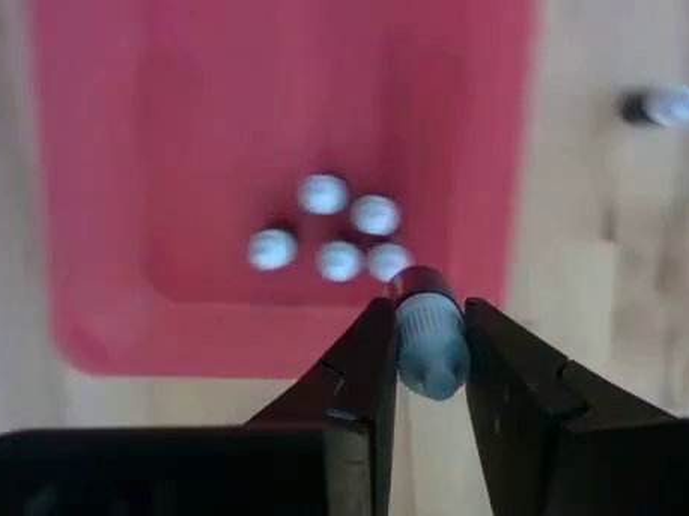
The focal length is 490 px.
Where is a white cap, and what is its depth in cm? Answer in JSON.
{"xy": [271, 251], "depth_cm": 21.8}
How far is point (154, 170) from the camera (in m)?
0.248
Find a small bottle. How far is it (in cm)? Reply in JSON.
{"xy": [667, 107], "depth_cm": 22.9}
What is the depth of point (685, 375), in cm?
30.3
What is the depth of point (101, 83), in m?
0.237
